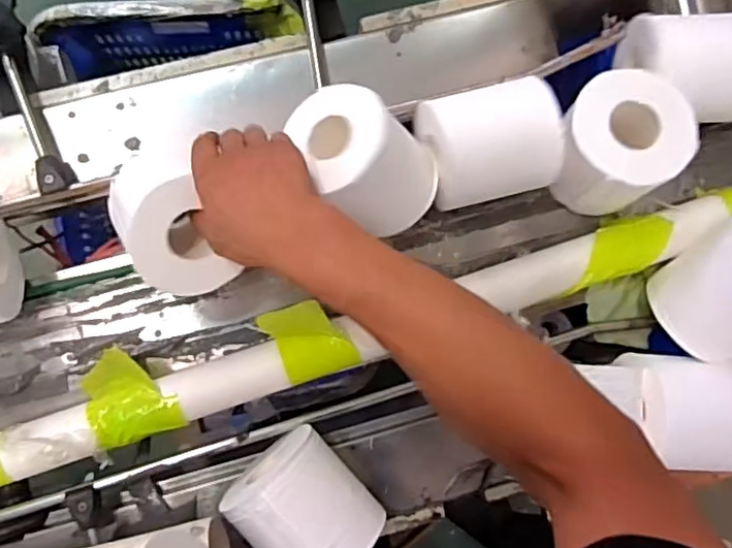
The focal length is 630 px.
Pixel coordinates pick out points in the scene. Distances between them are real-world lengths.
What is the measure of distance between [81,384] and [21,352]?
0.063m

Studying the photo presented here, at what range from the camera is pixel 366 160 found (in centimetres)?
50.7

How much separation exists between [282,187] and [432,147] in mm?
182

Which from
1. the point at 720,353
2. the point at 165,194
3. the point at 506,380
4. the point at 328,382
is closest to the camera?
the point at 506,380

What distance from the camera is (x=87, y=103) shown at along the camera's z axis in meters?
0.598

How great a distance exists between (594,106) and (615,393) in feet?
0.805

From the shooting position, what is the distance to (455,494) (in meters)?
0.647

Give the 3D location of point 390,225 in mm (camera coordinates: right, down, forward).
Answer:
(22, -45, 580)

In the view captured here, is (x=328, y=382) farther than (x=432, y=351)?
Yes

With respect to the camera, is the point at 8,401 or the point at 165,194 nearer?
the point at 165,194

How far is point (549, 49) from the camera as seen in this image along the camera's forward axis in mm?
681

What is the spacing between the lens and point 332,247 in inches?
16.71

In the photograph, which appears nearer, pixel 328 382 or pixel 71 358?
pixel 71 358

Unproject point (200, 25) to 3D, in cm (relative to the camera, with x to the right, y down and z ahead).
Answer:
(-27.5, -41.4, 103.4)

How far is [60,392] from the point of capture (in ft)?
1.957

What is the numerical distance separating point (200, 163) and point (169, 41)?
69.2 centimetres

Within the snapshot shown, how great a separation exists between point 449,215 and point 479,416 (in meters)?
0.299

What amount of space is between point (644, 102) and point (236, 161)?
1.159 feet

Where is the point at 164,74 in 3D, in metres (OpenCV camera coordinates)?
(-0.197, -0.195, 0.608)

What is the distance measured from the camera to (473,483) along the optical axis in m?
0.642

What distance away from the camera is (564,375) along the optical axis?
1.234 ft

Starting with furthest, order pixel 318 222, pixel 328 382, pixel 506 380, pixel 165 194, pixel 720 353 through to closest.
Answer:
1. pixel 328 382
2. pixel 720 353
3. pixel 165 194
4. pixel 318 222
5. pixel 506 380

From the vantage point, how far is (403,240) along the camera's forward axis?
2.052 feet
